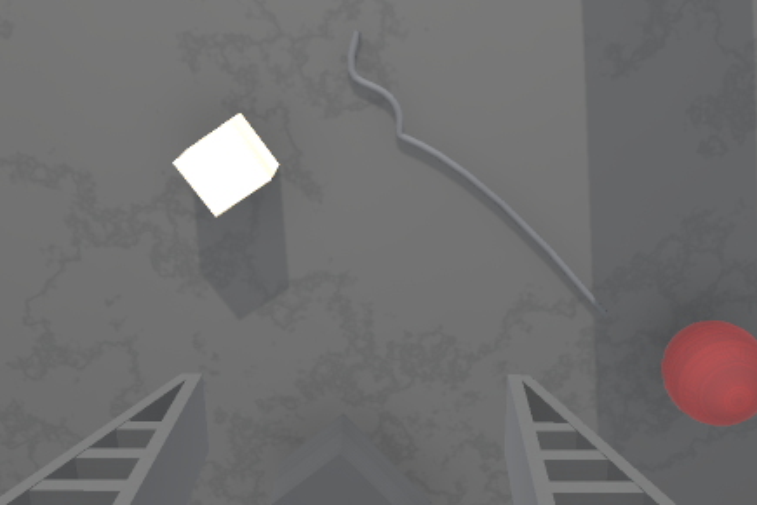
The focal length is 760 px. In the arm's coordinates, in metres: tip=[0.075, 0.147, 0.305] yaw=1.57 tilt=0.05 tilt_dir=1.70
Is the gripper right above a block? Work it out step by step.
Block: at (227, 164)
Going straight down, the gripper lands at: (371, 116)
Offset right in the image ≈ -0.070 m
Offset up in the image ≈ -0.017 m
Image right, in the arm's axes = (cos(yaw), sin(yaw)) = (cos(1.57), sin(1.57)) = (0.001, 1.000)
Image up, in the arm's axes = (-sin(yaw), cos(yaw)) = (-1.000, 0.001)
Move = offset right × image right + offset up × image up = -0.070 × (0.001, 1.000) + (-0.017) × (-1.000, 0.001) = (0.017, -0.070) m
Goal = tip + move = (0.075, 0.147) + (0.017, -0.070) = (0.092, 0.077) m
Length of the move = √(0.017² + (-0.070)²) = 0.072 m
Lined up (within 0.02 m)? 0.072 ≥ 0.02, so no
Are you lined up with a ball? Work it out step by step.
Ball: at (716, 373)
Going straight down, the gripper lands at: (371, 116)
Offset right in the image ≈ 0.178 m
Offset up in the image ≈ -0.126 m
Image right, in the arm's axes = (cos(yaw), sin(yaw)) = (cos(1.57), sin(1.57)) = (0.001, 1.000)
Image up, in the arm's axes = (-sin(yaw), cos(yaw)) = (-1.000, 0.001)
Move = offset right × image right + offset up × image up = 0.178 × (0.001, 1.000) + (-0.126) × (-1.000, 0.001) = (0.126, 0.178) m
Goal = tip + move = (0.075, 0.147) + (0.126, 0.178) = (0.201, 0.325) m
Length of the move = √(0.126² + 0.178²) = 0.218 m
Lined up (within 0.02 m)? 0.218 ≥ 0.02, so no
